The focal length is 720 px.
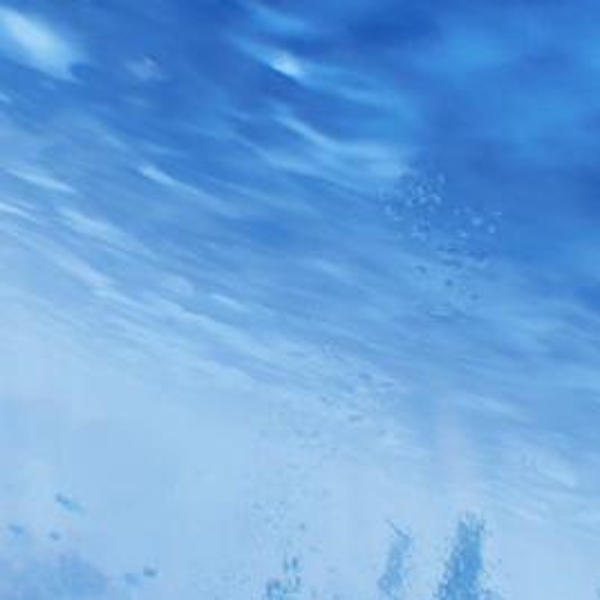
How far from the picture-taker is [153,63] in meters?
12.3

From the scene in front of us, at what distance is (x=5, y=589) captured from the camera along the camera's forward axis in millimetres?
23132

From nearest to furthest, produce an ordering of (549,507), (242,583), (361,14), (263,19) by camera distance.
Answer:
(361,14)
(263,19)
(549,507)
(242,583)

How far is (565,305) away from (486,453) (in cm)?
1676

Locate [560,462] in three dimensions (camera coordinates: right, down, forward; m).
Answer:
(9.24, 6.00, 28.10)

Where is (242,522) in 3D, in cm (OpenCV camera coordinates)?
(-471, 1733, 5509)

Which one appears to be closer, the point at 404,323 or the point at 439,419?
the point at 404,323

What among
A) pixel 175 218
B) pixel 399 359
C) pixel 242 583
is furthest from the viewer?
pixel 242 583

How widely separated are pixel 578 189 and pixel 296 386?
21.9 m

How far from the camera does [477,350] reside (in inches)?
789

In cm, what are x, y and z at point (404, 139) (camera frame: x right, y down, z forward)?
(156, -256, 1209)

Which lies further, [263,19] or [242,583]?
[242,583]

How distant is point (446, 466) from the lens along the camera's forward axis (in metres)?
37.3

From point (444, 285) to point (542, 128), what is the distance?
21.0 feet

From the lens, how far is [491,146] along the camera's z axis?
455 inches

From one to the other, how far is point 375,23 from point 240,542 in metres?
51.0

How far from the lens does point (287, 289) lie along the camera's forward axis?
20.8m

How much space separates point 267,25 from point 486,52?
3.01 m

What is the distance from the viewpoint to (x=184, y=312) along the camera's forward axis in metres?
27.5

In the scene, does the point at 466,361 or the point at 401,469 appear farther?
the point at 401,469

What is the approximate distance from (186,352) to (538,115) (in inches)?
1031

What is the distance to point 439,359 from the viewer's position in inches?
861

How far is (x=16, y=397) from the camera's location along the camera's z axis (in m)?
40.5
